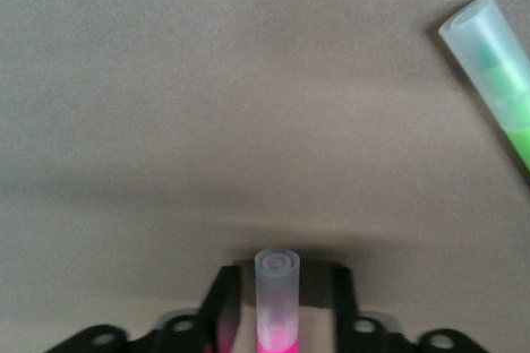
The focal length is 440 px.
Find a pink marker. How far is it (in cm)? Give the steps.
Location: (275, 344)
Endpoints: (256, 330), (298, 330)
Span in the image = 298 − 256 = 42 px
Actual span ≈ 1.5 cm
Depth = focal length × actual span ÷ span in the image = 440 × 1.5 ÷ 42 = 15.7 cm
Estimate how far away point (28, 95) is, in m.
0.14
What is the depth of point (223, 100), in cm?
13.4
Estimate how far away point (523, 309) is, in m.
0.16
